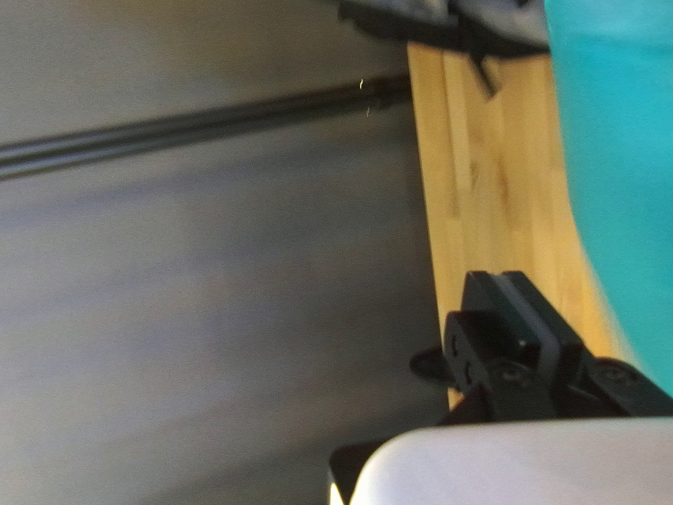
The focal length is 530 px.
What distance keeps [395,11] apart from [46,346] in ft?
1.999

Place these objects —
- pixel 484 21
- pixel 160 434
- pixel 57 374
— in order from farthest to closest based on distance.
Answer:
pixel 160 434, pixel 57 374, pixel 484 21

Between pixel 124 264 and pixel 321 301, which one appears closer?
pixel 124 264

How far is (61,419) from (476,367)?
0.752 meters

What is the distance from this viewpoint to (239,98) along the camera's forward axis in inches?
29.11

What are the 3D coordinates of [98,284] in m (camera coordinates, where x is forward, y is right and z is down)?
(0.698, -0.332, 0.044)

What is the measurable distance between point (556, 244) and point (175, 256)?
0.490m

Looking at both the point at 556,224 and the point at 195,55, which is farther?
the point at 195,55

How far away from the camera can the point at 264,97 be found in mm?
753

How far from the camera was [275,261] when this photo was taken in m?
0.786

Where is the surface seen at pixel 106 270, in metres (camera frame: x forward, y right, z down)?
(0.700, -0.320, 0.025)

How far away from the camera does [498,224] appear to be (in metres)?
0.567

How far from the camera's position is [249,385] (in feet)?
2.615

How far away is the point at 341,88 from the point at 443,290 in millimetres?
338

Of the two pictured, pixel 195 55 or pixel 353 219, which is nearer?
pixel 195 55

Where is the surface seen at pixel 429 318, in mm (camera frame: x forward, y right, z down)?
(896, 155, 111)

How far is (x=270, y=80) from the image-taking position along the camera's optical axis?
2.468ft

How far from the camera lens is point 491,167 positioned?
0.554 meters

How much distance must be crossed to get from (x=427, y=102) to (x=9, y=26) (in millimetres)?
525

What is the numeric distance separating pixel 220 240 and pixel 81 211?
194 mm

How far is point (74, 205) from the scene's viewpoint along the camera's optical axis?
2.218 ft

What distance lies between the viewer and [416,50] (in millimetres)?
623

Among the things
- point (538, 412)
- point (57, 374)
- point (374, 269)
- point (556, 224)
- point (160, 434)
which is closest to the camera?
point (538, 412)
